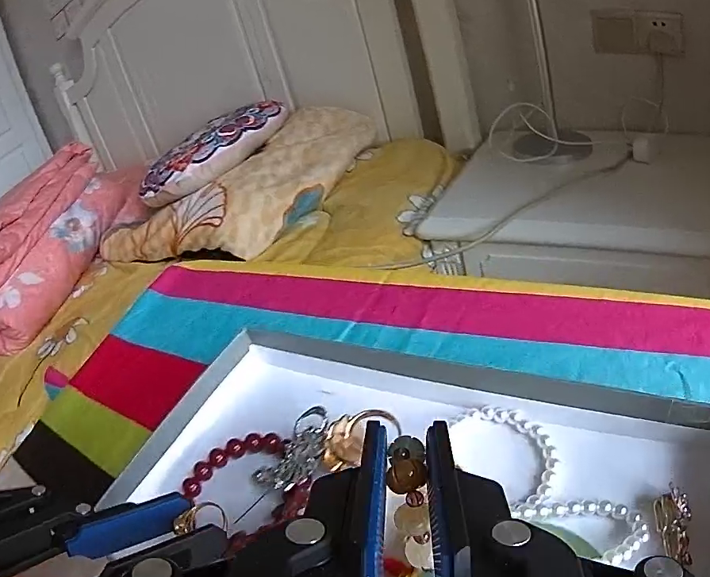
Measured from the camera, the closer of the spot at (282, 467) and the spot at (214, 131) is the spot at (282, 467).
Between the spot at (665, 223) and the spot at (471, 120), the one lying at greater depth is the spot at (471, 120).
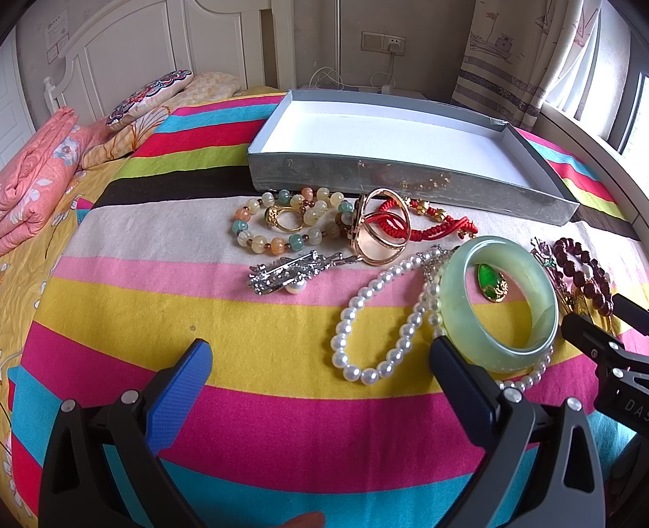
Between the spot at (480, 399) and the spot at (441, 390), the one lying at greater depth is the spot at (441, 390).
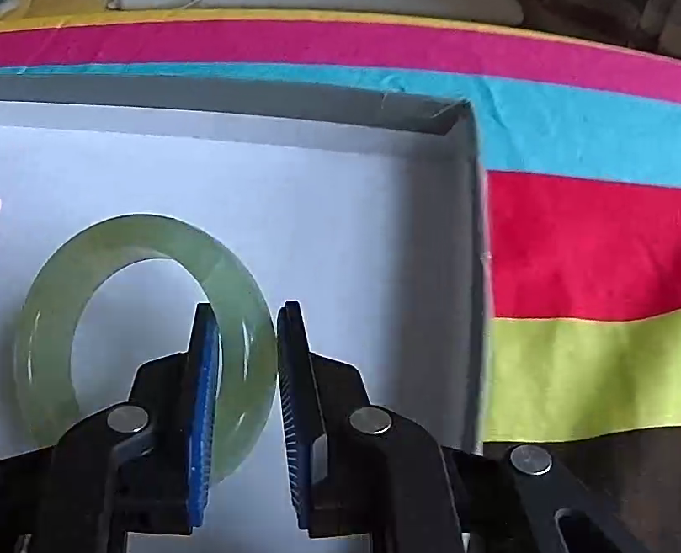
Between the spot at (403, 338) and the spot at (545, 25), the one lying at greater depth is the spot at (545, 25).
